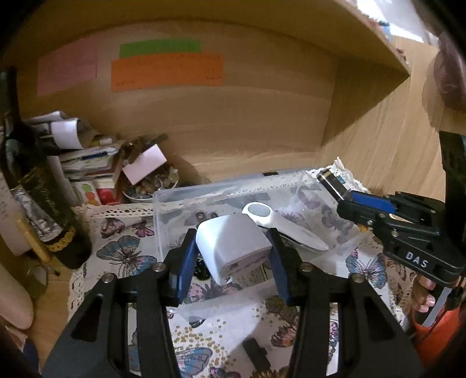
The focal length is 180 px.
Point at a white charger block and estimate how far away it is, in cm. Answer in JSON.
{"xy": [232, 244], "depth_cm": 9.4}
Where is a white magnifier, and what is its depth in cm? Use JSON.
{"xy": [261, 213], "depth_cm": 26.3}
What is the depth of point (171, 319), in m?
0.15
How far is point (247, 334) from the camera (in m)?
0.15
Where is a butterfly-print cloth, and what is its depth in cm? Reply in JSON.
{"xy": [125, 246], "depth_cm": 21.5}
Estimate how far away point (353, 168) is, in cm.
38.4
